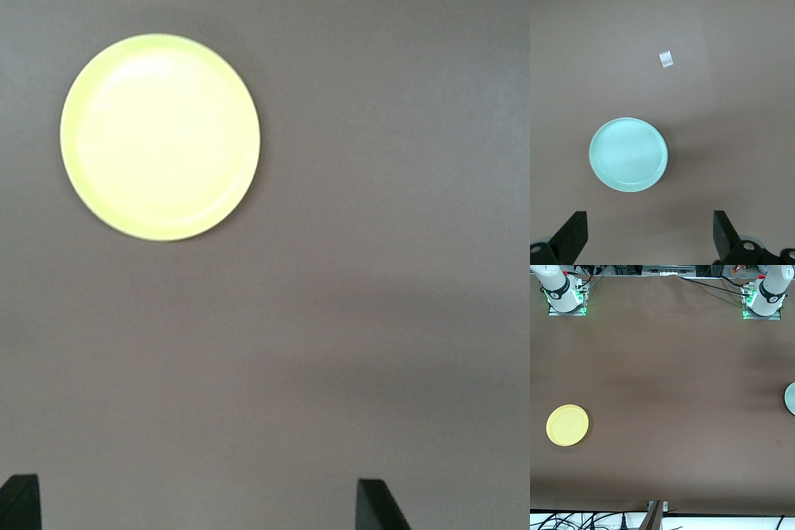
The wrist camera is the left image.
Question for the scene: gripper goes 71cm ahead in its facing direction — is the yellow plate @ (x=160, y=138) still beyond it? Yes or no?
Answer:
no
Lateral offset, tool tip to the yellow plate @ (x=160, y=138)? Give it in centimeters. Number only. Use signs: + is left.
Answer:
6.1
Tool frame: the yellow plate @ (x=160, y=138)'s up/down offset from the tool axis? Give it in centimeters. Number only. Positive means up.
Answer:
16.7
